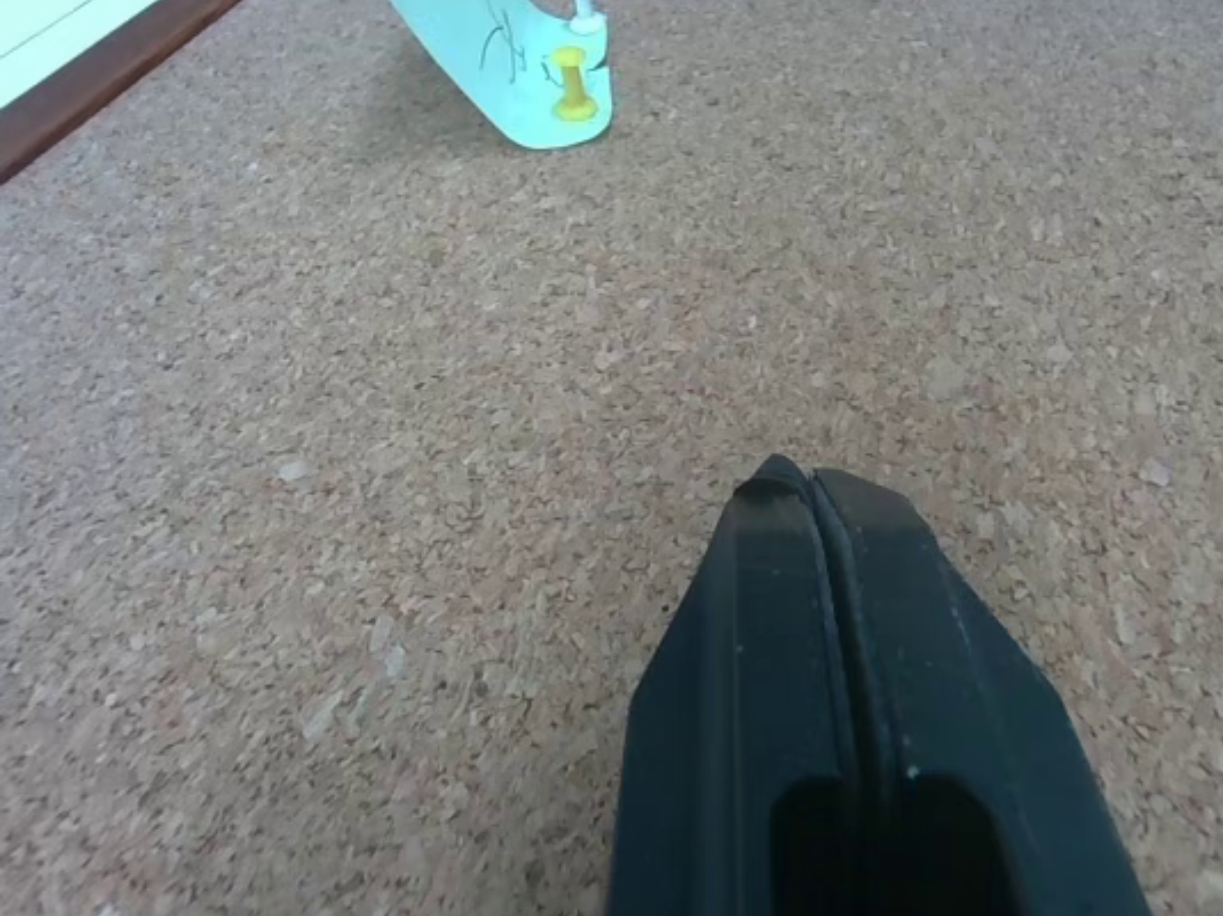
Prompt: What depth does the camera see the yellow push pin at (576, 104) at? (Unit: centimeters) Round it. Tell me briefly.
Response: Approximately 17 cm.

